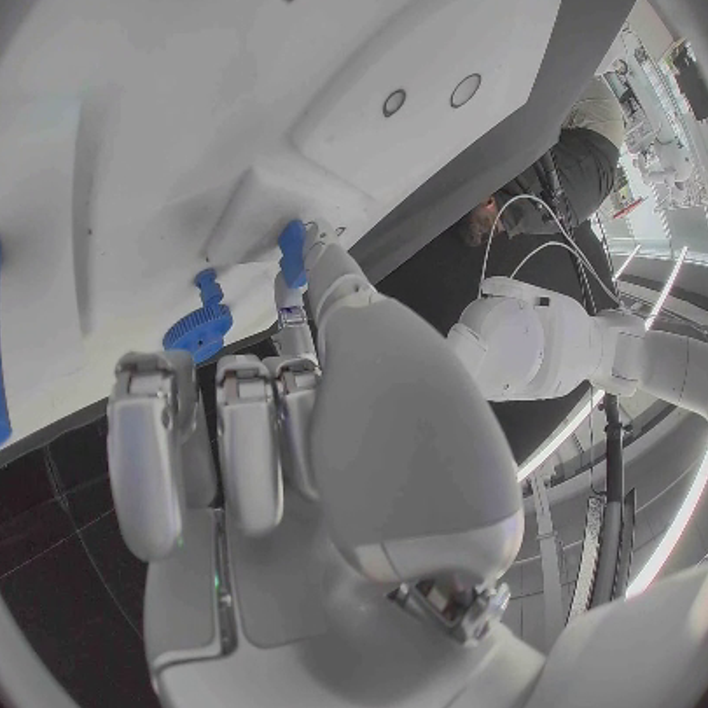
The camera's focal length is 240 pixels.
In terms of distance from the camera, does the small upright blue peg at (292, 249) exceed the surface at (175, 263)? Write 1 for yes and 0 for no.
=> 1
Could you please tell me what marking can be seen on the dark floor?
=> The dark floor has thin, pale lines running across it, like the seams between tiles.
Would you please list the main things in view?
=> In view are a grey and white robotic hand, blue plastic parts, a large white surface, a white robot arm, a person, a dark floor and bright strip lights.
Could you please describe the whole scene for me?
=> A grey and white robotic hand reaches towards a pale surface and holds a small blue part at its fingertips, with another blue part with a ridged, round end nearby. A white robot arm with cables is on the right, and a person in dark clothing is behind it. The view is tilted and curved, with a dark floor and bright strips of light in the background.
Quick one: depth of the surface at (221, 116)? I need it in inches. Just the number.
=> 2.0
Which object has the greater depth, the surface at (416, 76) or the surface at (235, 298)?
=> surface at (235, 298)
